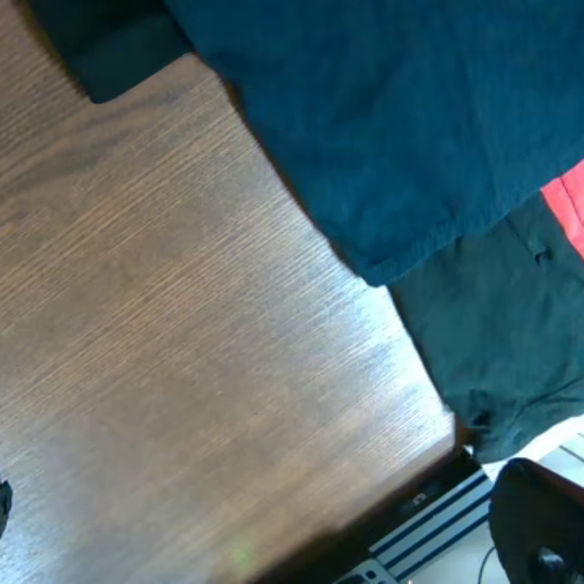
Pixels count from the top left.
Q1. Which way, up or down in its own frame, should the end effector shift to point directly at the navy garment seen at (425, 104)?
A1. up

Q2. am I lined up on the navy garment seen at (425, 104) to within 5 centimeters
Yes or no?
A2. no

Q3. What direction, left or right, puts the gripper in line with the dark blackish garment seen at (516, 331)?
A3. right

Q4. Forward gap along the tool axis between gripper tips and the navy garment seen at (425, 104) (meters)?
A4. 0.203 meters

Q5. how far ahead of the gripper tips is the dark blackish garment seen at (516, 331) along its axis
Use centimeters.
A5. 22.8 centimeters

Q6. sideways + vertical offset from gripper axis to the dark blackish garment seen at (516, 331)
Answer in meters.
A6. 0.173 meters to the right, then 0.094 meters down

